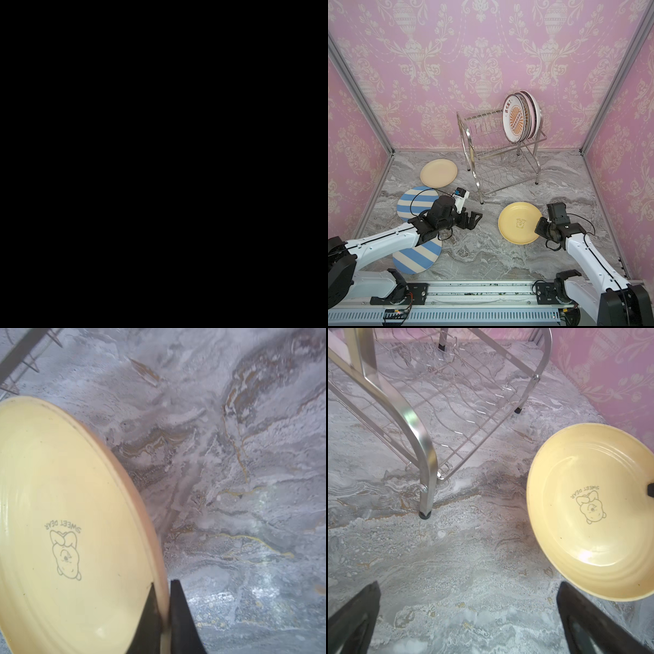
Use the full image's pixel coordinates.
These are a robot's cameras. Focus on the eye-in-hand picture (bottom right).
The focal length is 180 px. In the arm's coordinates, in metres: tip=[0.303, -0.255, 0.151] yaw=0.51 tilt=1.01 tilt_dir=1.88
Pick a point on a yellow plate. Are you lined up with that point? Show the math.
Yellow plate: pixel (605, 511)
Going straight down, the gripper lands at: (430, 596)
Error right in the image: about 0.211 m
Error up in the image: about 0.089 m
Image right, in the arm's axes = (cos(yaw), sin(yaw)) = (cos(0.51), sin(0.51)) = (0.873, 0.488)
Image up, in the arm's axes = (-sin(yaw), cos(yaw)) = (-0.488, 0.873)
Move = error right * image right + error up * image up = 0.211 * (0.873, 0.488) + 0.089 * (-0.488, 0.873) = (0.141, 0.181) m
New position = tip + move = (0.303, -0.255) + (0.141, 0.181) = (0.444, -0.074) m
Length of the move = sqrt(0.141^2 + 0.181^2) = 0.229 m
Lined up (within 0.02 m)? 0.229 >= 0.02, so no
